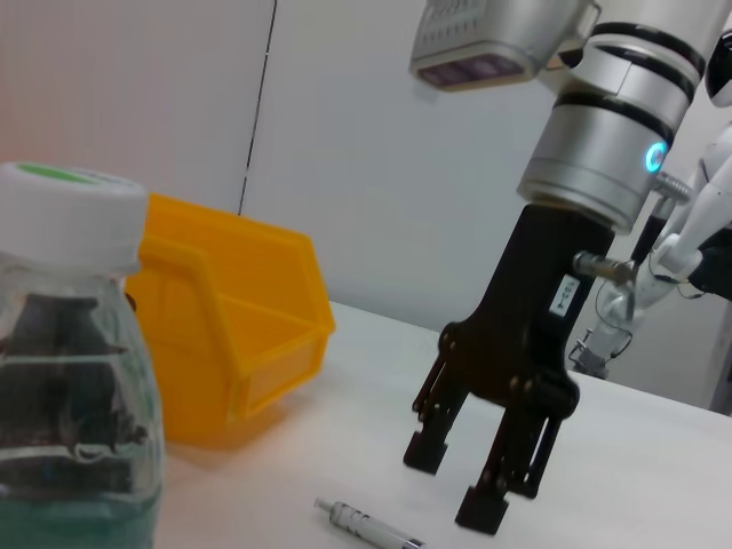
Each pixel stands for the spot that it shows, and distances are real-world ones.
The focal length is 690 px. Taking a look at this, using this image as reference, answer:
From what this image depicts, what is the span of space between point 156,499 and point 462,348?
23.4 centimetres

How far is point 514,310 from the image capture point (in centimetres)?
35.8

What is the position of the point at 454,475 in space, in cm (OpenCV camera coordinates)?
(6.2, 12.8, 45.4)

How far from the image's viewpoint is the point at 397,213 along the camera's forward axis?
83.5 cm

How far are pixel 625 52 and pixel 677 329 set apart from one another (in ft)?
6.531

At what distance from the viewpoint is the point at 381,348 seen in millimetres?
688

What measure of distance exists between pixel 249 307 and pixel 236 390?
12.9cm

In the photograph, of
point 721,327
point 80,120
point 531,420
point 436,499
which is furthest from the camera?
point 721,327

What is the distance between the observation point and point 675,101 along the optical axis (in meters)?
0.345

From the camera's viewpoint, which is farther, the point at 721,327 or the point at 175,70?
the point at 721,327

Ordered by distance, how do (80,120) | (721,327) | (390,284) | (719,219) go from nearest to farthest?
(80,120)
(390,284)
(719,219)
(721,327)

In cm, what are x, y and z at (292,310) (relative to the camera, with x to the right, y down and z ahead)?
(-4.8, 2.4, 50.7)

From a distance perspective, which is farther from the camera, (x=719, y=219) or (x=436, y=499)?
(x=719, y=219)

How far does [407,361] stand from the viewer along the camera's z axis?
66.1cm

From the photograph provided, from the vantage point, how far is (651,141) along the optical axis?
1.130 feet

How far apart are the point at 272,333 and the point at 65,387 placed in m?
0.351

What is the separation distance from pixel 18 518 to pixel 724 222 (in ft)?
5.921

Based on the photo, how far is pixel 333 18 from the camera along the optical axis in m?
0.799

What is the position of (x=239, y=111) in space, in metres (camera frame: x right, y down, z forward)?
(-0.141, -0.197, 0.828)

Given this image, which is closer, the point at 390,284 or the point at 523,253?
the point at 523,253

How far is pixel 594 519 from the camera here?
43.5cm

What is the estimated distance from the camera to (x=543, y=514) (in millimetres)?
428

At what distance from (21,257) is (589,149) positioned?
0.279 m
